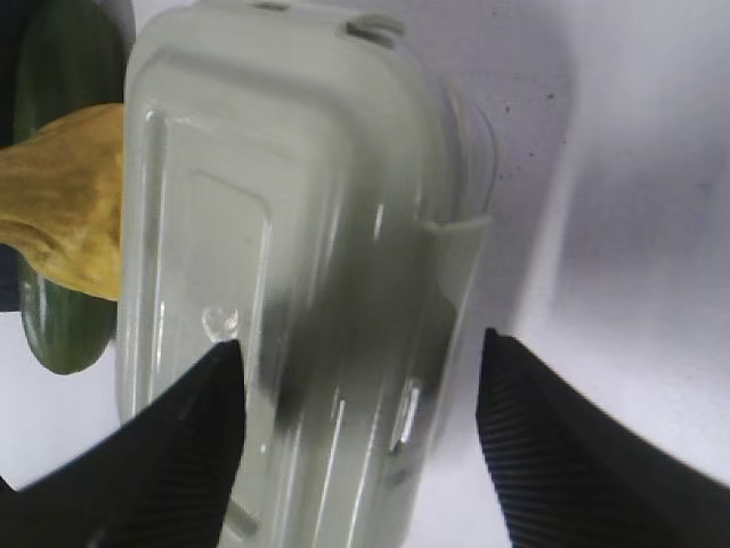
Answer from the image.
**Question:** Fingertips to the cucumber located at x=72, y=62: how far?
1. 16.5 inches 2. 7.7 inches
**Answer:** 2

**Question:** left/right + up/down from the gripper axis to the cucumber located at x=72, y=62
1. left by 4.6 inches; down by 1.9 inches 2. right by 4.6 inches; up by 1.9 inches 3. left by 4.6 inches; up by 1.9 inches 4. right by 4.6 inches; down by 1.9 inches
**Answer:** 3

